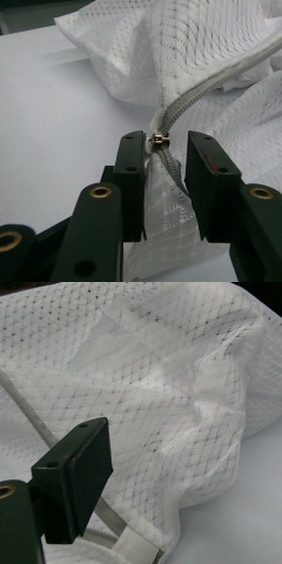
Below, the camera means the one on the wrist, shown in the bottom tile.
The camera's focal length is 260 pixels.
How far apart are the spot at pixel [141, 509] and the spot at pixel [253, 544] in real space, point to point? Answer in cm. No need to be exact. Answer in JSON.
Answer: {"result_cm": 8}
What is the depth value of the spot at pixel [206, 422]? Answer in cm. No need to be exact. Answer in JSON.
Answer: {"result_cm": 15}
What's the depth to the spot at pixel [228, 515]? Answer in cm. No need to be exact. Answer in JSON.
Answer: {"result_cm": 17}
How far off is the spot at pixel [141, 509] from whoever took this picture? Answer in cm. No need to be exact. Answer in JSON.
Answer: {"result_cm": 17}
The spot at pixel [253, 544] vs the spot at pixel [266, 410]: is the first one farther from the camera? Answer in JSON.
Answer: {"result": false}
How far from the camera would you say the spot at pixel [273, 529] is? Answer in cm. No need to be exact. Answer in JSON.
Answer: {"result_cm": 16}
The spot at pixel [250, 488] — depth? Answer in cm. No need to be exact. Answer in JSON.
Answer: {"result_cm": 18}
